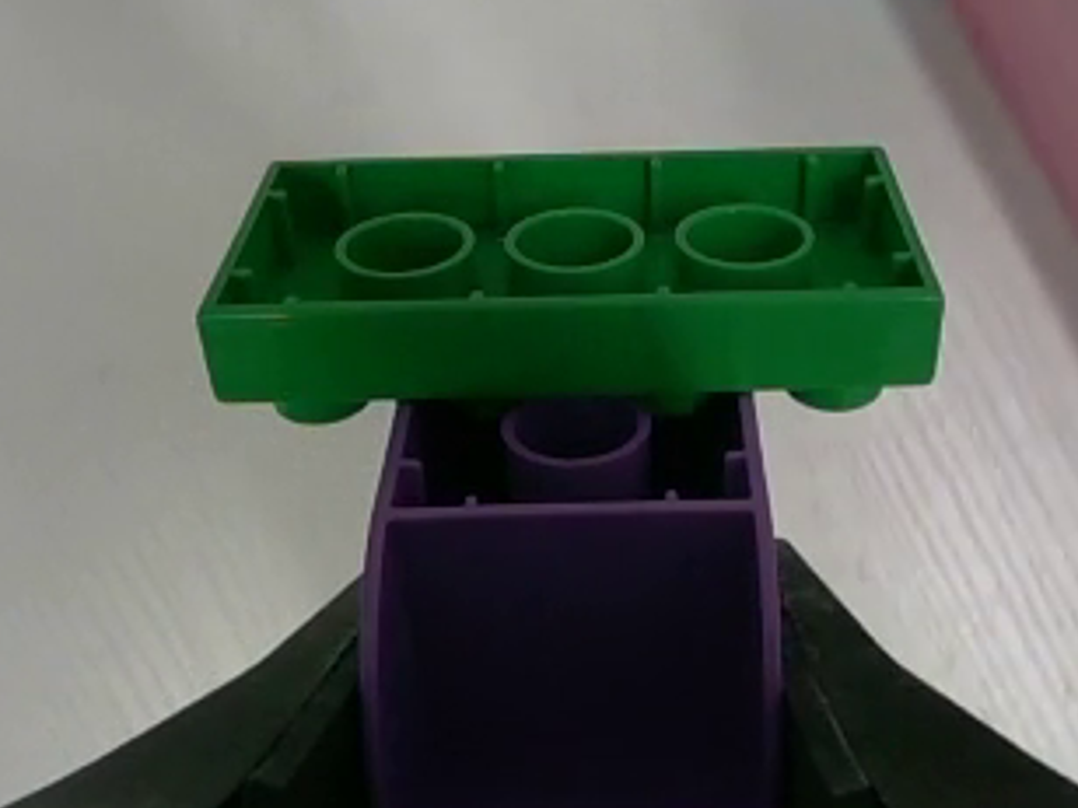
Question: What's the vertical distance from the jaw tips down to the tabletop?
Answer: The tool tip's height over the tabletop is 16.1cm.

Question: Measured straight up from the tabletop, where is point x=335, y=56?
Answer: Point x=335, y=56 is 0.0cm above the tabletop.

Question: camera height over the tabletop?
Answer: The lens's height over the tabletop is 31.0cm.

